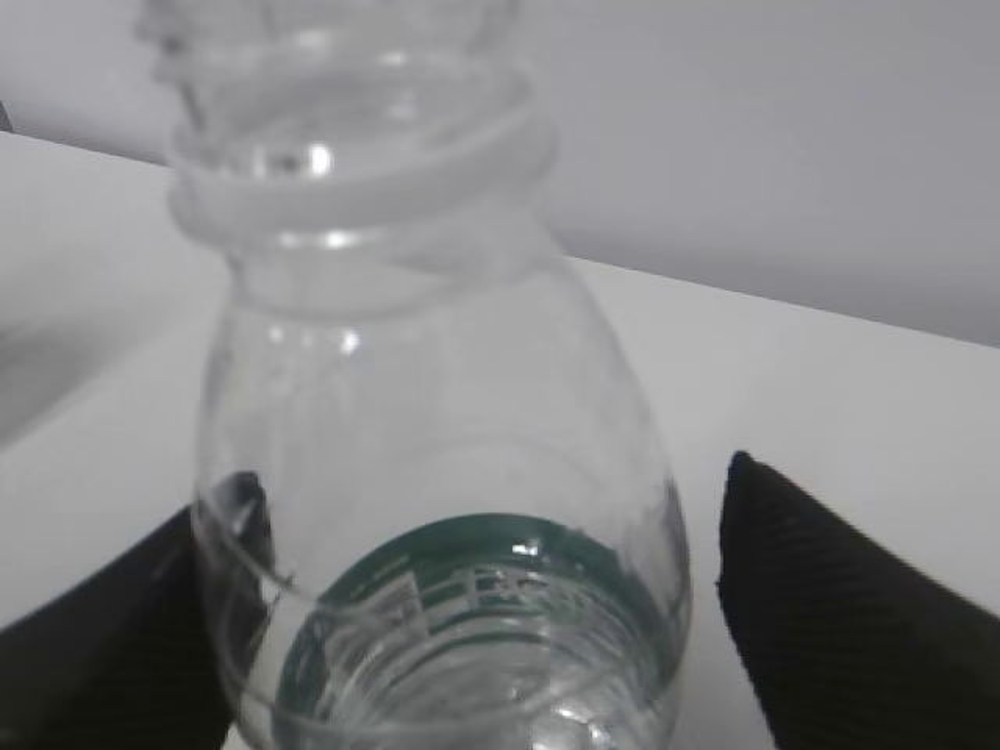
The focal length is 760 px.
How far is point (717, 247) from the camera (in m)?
0.36
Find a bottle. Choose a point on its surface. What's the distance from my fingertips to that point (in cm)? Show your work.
Where the fingertips would meet: pixel (496, 508), depth ≈ 12.1 cm
Bottle: pixel (471, 421), depth ≈ 29.3 cm
Ahead = object depth − fingertip depth = 29.3 − 12.1 = 17.2 cm
Right of the fingertips ≈ -1.1 cm
Down from the fingertips ≈ 0.3 cm
Total distance = √(ahead² + right² + down²) = √(17.2² + (-1.1)² + 0.3²) = 17.2 cm
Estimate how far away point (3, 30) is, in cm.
59.9
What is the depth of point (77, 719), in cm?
6.6
